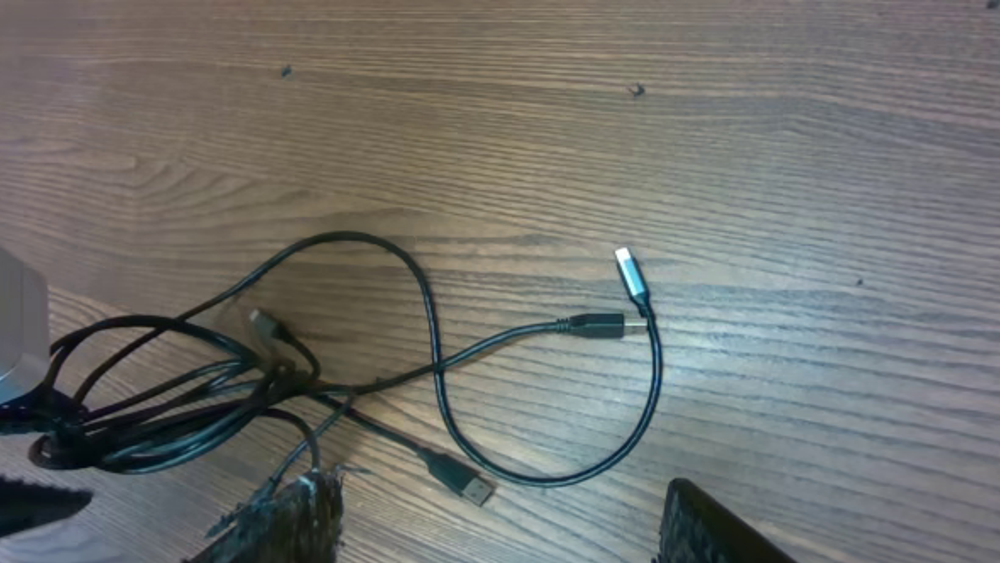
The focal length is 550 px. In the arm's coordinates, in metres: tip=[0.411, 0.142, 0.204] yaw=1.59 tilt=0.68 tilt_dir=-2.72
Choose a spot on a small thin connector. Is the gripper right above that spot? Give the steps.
Small thin connector: at (453, 473)
Where the gripper would land: (626, 439)
Error right in the picture: about -0.096 m
Error up in the picture: about -0.022 m
Picture right, in the arm's axes = (cos(yaw), sin(yaw)) = (cos(1.59), sin(1.59)) = (-0.019, 1.000)
Picture up, in the arm's axes = (-sin(yaw), cos(yaw)) = (-1.000, -0.019)
Move = error right * picture right + error up * picture up = -0.096 * (-0.019, 1.000) + (-0.022) * (-1.000, -0.019) = (0.024, -0.096) m
Target = tip + move = (0.411, 0.142) + (0.024, -0.096) = (0.435, 0.046) m
Distance to move = sqrt(0.024^2 + (-0.096)^2) = 0.099 m
Lined up (within 0.02 m)? 0.099 >= 0.02, so no
